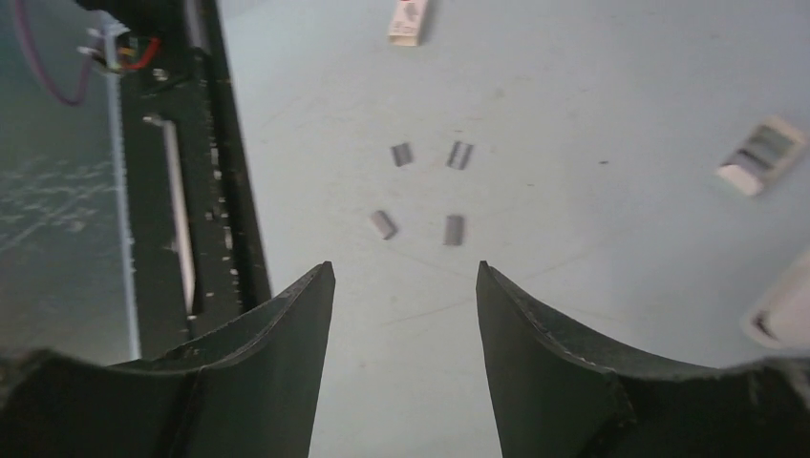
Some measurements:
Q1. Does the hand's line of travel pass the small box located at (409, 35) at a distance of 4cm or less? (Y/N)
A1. N.

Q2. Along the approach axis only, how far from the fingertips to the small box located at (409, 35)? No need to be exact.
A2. The small box located at (409, 35) is 0.33m ahead.

